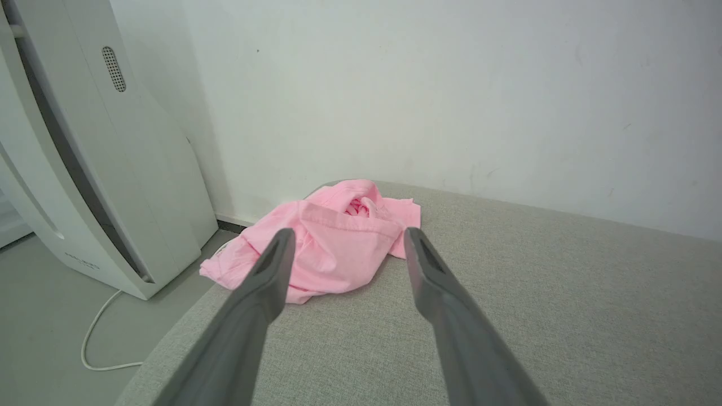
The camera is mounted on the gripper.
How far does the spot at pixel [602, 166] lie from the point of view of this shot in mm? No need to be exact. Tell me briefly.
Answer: I'd estimate 521 millimeters.
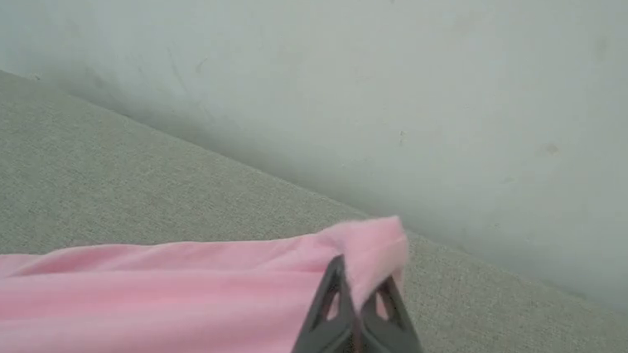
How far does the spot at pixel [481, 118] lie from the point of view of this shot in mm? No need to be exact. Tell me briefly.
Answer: I'd estimate 334 millimeters.
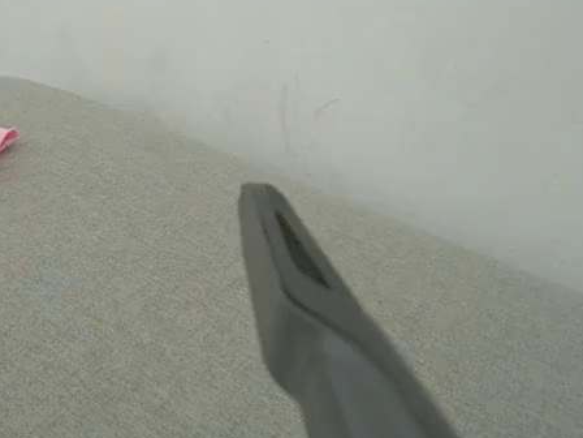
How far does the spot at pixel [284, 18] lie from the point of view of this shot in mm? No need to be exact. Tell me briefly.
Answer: I'd estimate 545 millimeters.
